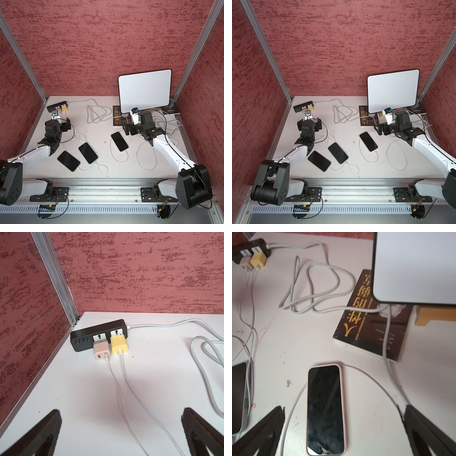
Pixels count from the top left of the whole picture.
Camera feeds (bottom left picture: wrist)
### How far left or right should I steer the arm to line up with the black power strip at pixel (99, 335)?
left by 6.2 centimetres

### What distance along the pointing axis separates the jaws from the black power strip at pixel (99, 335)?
25.6 centimetres

